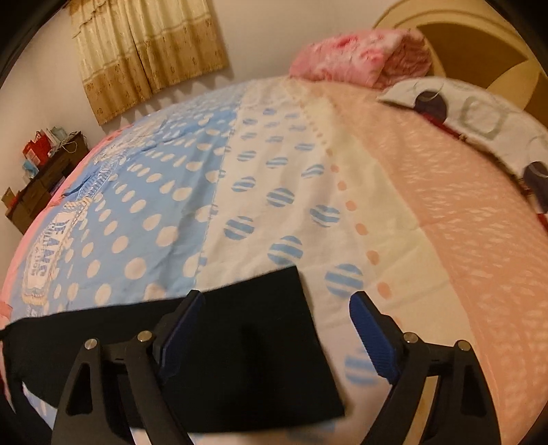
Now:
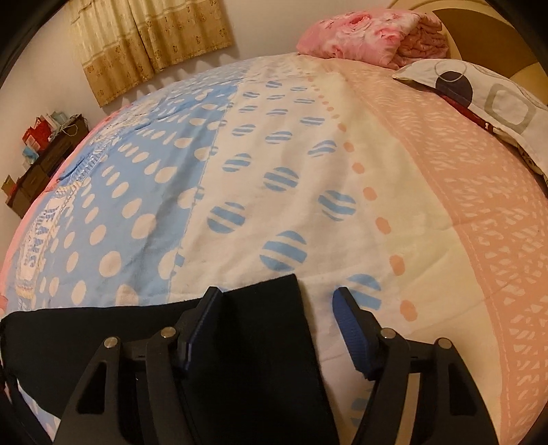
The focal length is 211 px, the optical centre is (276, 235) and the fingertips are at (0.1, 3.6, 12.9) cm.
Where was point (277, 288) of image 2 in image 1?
[282, 275]
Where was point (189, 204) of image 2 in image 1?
[205, 218]
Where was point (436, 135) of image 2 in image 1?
[412, 152]
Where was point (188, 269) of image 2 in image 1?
[210, 268]
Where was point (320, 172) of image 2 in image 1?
[311, 191]
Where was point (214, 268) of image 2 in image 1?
[231, 265]
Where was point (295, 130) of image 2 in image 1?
[290, 155]
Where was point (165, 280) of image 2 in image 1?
[190, 277]
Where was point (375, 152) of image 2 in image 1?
[356, 172]
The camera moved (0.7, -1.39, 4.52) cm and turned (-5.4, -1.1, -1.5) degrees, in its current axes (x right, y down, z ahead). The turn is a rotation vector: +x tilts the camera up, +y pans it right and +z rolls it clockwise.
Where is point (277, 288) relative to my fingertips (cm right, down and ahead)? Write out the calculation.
Same point in image 1: (282, 275)
Lens distortion: small
Without the rotation = (282, 275) rotated by (5.4, 1.1, 1.5) degrees = (285, 255)
Disparity in y = 255 - 288 = -33 px
Pixels from centre = 255 - 235 = 20 px
Depth = (focal length · move down - pixels from centre · move ahead) / disparity = (211 · (-1.39) - 20 · 4.52) / (-33) = (-293.29 - 90.4) / (-33) = -383.69 / (-33) = 11.6 cm
Right of the camera = (x - centre x) · depth / focal length = (277 - 276) · 11.6 / 211 = 0.1 cm
Down from the camera = (y - centre y) · depth / focal length = (288 - 235) · 11.6 / 211 = 2.9 cm
Offset = (right, down, depth) - fingertips = (0.1, 2.9, 11.6) - (0.1, 3.6, 12.9) = (0.0, -0.7, -1.3) cm
Between the fingers? maybe
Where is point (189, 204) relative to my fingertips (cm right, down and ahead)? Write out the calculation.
Same point in image 1: (205, 218)
Lens distortion: too large to triangulate
Depth ≈ 18.1 cm
Right of the camera ≈ -8.0 cm
Down from the camera ≈ -2.9 cm
Offset = (right, down, depth) - fingertips = (-8.0, -2.9, 18.1) - (0.1, 3.6, 12.9) = (-8.1, -6.5, 5.2) cm
Between the fingers? no
